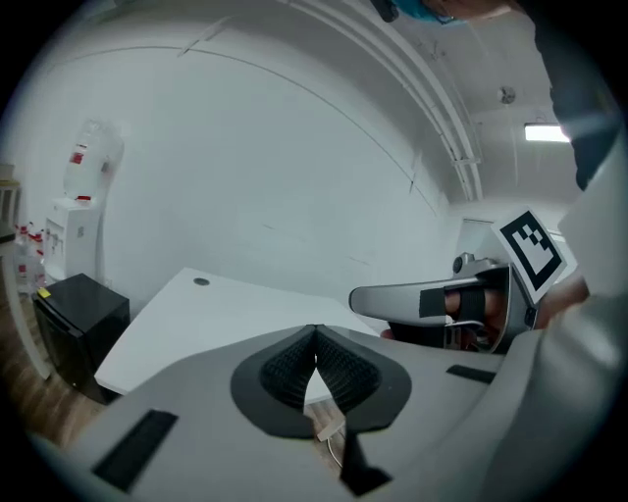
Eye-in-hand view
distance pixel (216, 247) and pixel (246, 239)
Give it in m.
0.190
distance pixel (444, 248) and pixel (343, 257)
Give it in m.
2.042
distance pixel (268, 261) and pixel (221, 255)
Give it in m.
0.295
